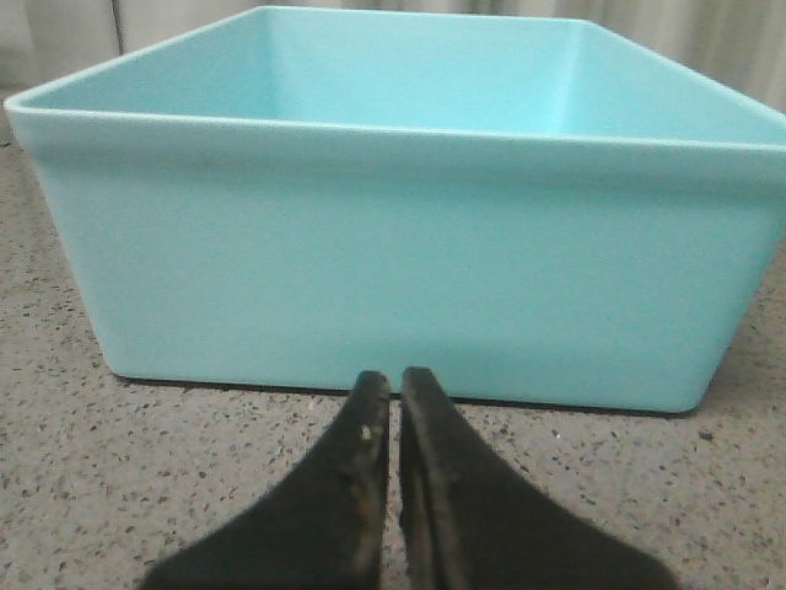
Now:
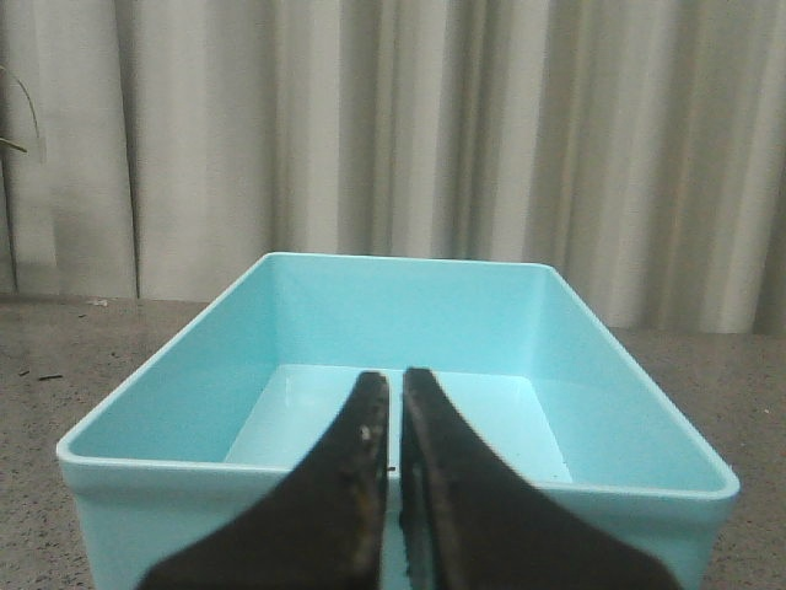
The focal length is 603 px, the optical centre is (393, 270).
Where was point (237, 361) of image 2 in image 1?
[231, 114]
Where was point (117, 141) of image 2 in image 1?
out of view
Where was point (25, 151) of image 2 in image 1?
out of view
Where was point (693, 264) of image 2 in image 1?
[739, 49]
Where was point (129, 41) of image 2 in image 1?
out of view
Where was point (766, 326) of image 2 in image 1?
out of view
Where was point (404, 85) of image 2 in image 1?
out of view
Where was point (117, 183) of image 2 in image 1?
out of view
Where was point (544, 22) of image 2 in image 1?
out of view
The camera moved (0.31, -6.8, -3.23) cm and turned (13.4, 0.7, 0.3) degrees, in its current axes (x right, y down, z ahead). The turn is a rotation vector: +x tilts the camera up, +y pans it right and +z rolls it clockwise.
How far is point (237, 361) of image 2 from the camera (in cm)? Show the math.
Same point in image 1: (231, 114)
Lens distortion: small
Without the rotation = (231, 114) rotated by (-13.4, -0.7, -0.3) degrees = (228, 259)
Parallax in y = 259 - 361 = -102 px
Pixels from centre = 259 - 270 = -11 px
Depth = (focal length * move down - pixels from centre * move ahead) / parallax = (603 * (-6.8) - (-11) * (-3.23)) / (-102) = (-4100.4 - 35.53) / (-102) = -4135.93 / (-102) = 40.5 cm
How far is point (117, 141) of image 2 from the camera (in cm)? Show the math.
Same point in image 1: out of view, so can't triangulate
Depth by eye ~ 64.1 cm
